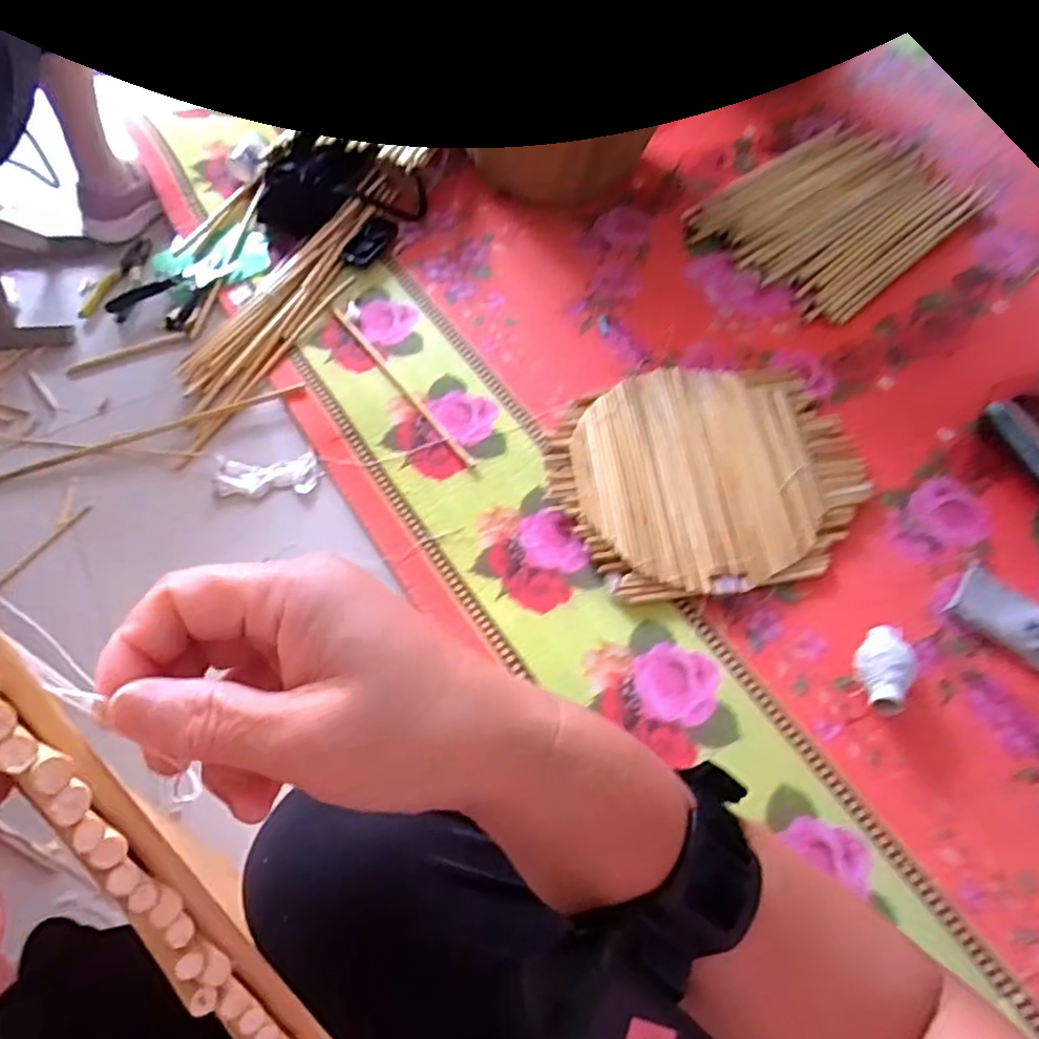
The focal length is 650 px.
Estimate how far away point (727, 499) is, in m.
0.851
